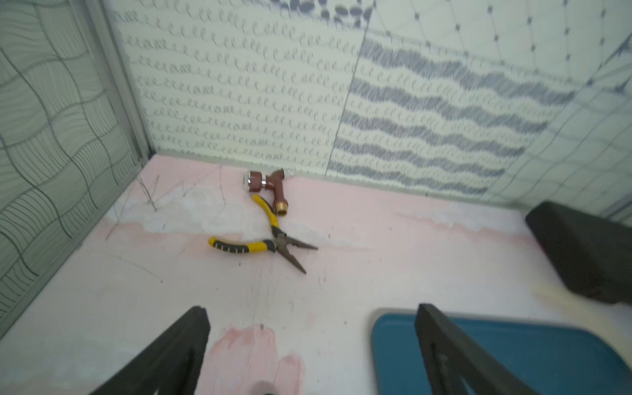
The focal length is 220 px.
Pixel 407,327 lies at roughly 11.7 inches from the camera.
The brown hose nozzle at 270,187 lies at roughly 16.2 inches from the camera.
Pixel 531,294 lies at roughly 14.5 inches from the camera.
Pixel 533,177 lies at roughly 19.9 inches from the camera.
